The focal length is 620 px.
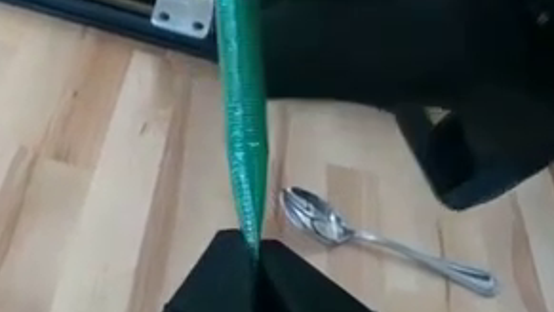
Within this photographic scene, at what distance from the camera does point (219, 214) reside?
0.440 metres

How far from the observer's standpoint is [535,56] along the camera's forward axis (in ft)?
0.462

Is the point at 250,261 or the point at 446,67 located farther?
the point at 446,67

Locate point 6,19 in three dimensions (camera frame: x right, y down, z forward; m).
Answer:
(-0.226, -0.114, 0.490)

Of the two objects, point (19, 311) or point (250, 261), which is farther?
point (19, 311)

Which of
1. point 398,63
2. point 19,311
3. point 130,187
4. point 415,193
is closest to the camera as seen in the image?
point 398,63

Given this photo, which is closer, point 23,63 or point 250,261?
point 250,261

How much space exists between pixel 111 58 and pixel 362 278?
0.267 metres

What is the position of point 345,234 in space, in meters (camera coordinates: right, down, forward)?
(0.049, 0.059, 0.466)

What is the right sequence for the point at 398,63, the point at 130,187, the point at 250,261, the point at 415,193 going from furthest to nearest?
the point at 415,193, the point at 130,187, the point at 398,63, the point at 250,261

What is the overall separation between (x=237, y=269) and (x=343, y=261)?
0.372 metres

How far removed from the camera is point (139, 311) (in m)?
0.372

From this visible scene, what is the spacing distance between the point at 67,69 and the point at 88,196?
126 mm

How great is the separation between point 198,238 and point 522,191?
12.21 inches

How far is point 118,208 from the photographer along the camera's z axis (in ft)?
1.358

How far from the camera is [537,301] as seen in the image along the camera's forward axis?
493 mm

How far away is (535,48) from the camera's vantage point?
14.1 cm

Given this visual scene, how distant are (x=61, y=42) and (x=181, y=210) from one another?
18.5cm

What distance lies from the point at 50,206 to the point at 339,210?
21.6 cm

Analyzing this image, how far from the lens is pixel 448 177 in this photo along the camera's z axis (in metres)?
0.201

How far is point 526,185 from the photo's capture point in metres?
0.579

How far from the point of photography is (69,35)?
0.504 metres

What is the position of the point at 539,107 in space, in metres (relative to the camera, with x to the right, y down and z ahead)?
(0.056, -0.010, 0.140)
